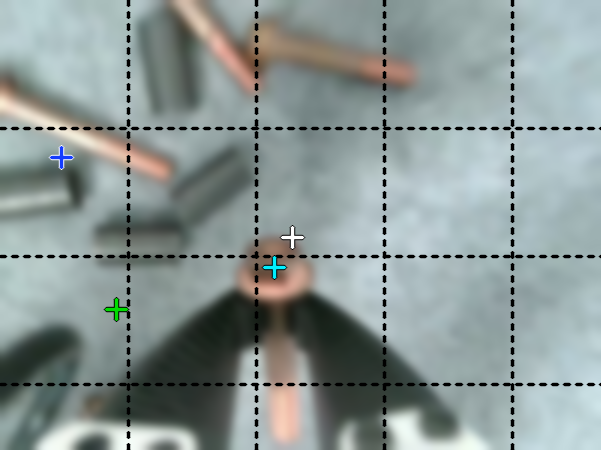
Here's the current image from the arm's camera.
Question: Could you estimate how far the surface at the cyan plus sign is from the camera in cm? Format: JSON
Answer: {"value_cm": 11.6}

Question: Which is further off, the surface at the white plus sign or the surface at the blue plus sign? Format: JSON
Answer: {"value": "surface at the white plus sign"}

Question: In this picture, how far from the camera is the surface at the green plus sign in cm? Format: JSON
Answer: {"value_cm": 19.8}

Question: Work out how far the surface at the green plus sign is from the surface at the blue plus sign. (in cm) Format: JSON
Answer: {"value_cm": 7.2}

